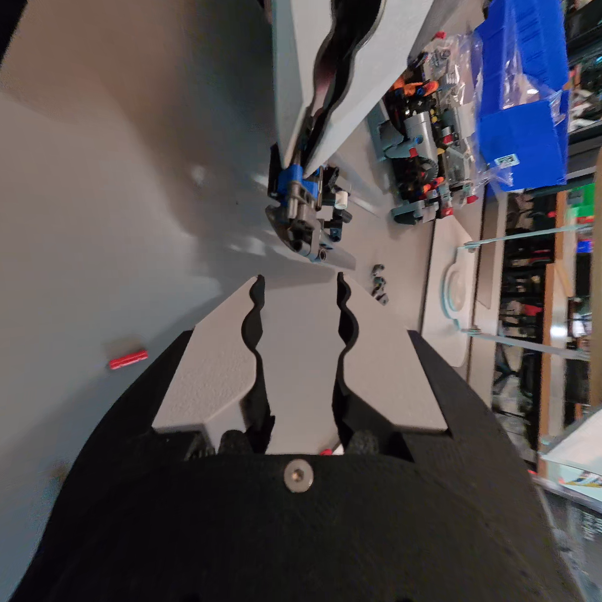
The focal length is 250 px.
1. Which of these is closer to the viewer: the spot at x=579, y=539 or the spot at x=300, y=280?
The spot at x=300, y=280.
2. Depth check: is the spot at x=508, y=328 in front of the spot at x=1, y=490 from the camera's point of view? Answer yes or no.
No.
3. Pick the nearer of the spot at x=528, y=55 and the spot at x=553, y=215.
The spot at x=528, y=55 is the nearer one.
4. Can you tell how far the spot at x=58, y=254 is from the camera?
Roughly 11.1 centimeters.
